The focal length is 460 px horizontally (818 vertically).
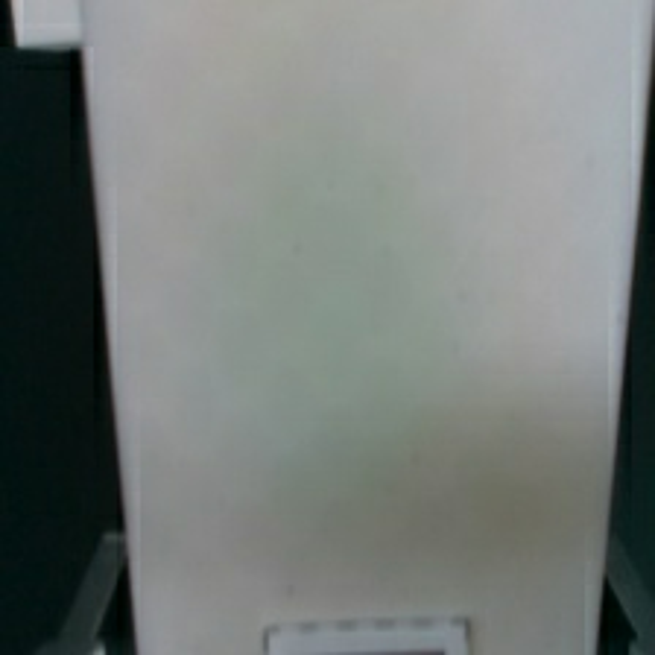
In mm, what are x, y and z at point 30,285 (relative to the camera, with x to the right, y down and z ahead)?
(-142, -10, 218)

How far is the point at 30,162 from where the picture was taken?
0.687ft

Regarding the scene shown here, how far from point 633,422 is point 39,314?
29.0 centimetres

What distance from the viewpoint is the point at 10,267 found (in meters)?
0.217

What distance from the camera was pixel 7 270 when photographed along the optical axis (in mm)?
217

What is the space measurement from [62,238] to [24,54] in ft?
0.154

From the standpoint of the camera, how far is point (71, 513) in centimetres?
23.7

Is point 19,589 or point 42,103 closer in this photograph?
point 42,103

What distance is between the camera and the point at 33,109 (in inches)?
8.10

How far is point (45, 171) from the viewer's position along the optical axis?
0.210 m

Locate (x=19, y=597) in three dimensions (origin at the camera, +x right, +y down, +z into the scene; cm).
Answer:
(-16.6, 8.2, 24.4)

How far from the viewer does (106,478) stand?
0.234m

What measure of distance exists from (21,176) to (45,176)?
0.035 ft

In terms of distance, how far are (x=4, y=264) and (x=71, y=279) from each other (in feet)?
0.102

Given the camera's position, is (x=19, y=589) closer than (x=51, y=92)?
No

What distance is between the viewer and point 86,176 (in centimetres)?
21.1

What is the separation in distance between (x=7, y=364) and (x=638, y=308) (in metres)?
0.304

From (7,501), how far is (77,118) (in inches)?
4.66

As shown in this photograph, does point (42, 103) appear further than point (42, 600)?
No

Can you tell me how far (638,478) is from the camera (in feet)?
0.769

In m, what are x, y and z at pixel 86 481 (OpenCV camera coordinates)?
(-0.124, 0.045, 0.235)
